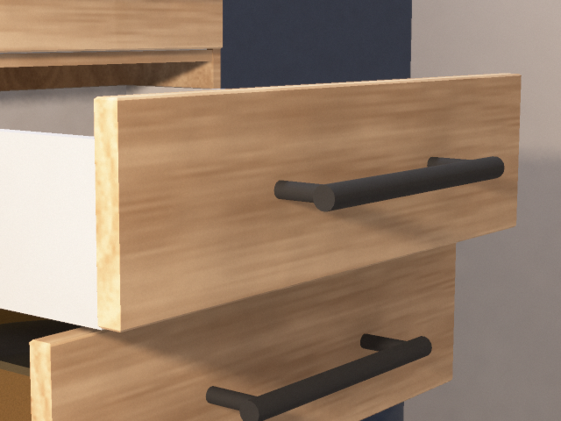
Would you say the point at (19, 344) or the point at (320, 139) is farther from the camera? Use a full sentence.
Comparing how far the point at (19, 344) and the point at (320, 139) are from the camera, the farther is the point at (19, 344).
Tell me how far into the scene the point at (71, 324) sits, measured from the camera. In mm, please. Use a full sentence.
The distance between the camera and the point at (71, 324) comes out to 806 mm.
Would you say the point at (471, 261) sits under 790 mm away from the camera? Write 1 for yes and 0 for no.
0
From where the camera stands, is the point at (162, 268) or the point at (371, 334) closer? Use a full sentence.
Between the point at (162, 268) and the point at (371, 334), the one closer to the camera is the point at (162, 268).
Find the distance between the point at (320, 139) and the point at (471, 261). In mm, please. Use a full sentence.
The distance from the point at (320, 139) to the point at (471, 261) is 760 mm.
